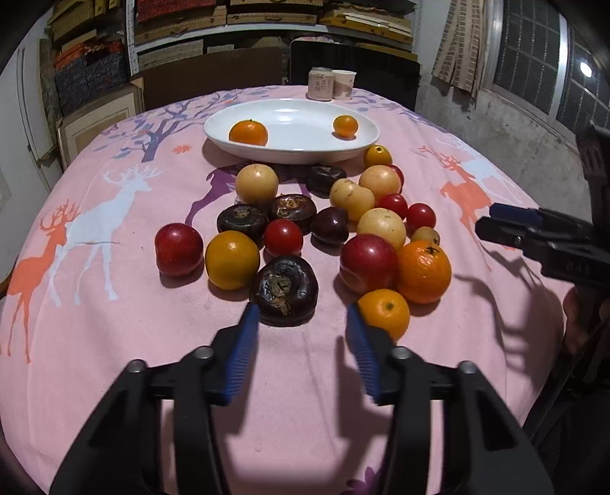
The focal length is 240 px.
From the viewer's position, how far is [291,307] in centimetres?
13.6

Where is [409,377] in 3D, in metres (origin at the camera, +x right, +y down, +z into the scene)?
(0.035, 0.041, 0.062)

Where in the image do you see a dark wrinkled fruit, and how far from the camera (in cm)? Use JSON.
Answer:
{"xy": [284, 289], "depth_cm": 14.1}

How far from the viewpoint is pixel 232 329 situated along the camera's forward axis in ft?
0.310

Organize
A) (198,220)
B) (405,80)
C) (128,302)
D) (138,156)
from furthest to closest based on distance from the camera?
1. (405,80)
2. (138,156)
3. (198,220)
4. (128,302)

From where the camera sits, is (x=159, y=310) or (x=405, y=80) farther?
(x=405, y=80)

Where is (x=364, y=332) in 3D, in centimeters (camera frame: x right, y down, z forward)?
(2.7, 3.4, 9.2)

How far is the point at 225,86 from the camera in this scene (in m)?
1.057

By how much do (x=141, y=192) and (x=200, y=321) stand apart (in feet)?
0.636

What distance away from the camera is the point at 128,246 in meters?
0.174

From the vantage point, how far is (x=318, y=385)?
118mm

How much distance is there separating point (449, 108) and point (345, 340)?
1.835 meters

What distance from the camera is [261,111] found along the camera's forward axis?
37.3cm

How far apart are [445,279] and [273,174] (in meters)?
0.163

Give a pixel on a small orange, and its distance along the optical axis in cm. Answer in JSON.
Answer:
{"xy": [383, 312], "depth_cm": 11.8}

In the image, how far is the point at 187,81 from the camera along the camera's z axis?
0.948 metres

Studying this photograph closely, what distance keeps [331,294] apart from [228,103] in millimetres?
542

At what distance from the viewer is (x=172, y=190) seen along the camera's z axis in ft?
0.762

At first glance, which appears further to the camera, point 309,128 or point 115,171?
point 309,128

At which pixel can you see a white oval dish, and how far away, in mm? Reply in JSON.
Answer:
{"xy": [291, 131], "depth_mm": 339}
